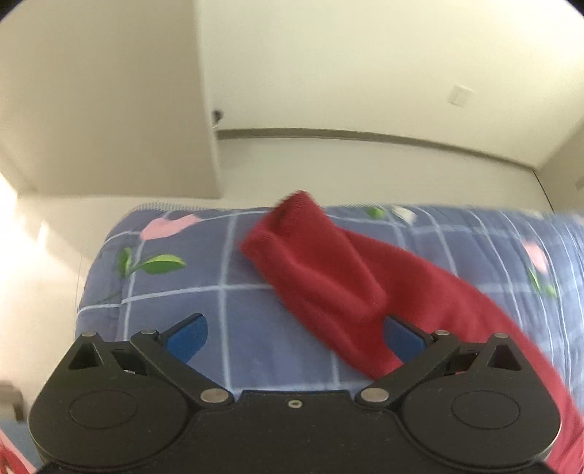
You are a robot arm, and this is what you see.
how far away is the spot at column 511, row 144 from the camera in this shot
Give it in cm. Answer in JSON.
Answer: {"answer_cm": 100.0}
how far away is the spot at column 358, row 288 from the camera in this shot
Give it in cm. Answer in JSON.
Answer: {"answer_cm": 18.2}
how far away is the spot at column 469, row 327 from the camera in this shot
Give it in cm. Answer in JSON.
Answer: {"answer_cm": 17.4}
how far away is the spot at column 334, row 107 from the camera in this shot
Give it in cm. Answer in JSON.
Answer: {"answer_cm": 87.2}
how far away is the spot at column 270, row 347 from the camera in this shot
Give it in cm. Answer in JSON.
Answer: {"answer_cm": 17.3}
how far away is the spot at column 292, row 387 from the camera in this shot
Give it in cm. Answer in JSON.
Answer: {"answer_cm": 16.5}
